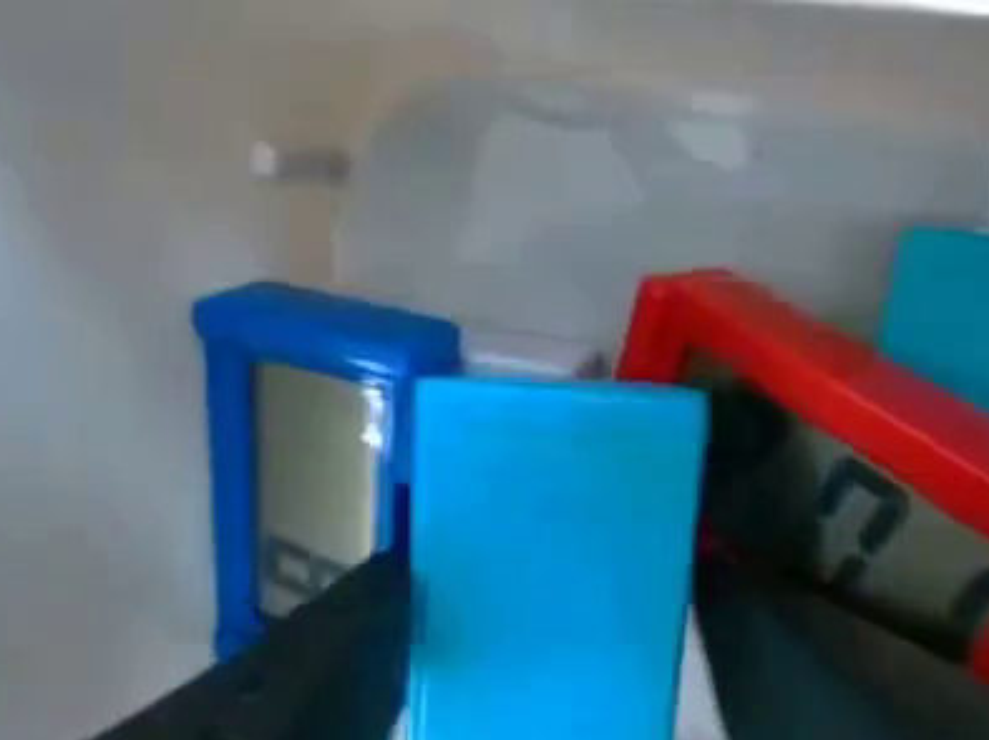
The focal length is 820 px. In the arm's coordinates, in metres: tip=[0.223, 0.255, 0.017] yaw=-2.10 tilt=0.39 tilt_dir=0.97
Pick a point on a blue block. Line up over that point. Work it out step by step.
Blue block: at (559, 464)
Where the gripper would land: (566, 586)
Gap right in the picture ≈ 0.002 m
Gap up in the picture ≈ 0.021 m
Picture right, in the arm's axes = (cos(yaw), sin(yaw)) = (cos(-2.10), sin(-2.10)) = (-0.505, -0.863)
Picture up, in the arm's axes = (-sin(yaw), cos(yaw)) = (0.863, -0.505)
Move = gap right * picture right + gap up * picture up = 0.002 * (-0.505, -0.863) + 0.021 * (0.863, -0.505) = (0.017, -0.012) m
Target = tip + move = (0.223, 0.255) + (0.017, -0.012) = (0.240, 0.243) m
Length of the move = sqrt(0.017^2 + (-0.012)^2) = 0.021 m
Lined up already (within 0.02 m)? 0.021 >= 0.02, so no
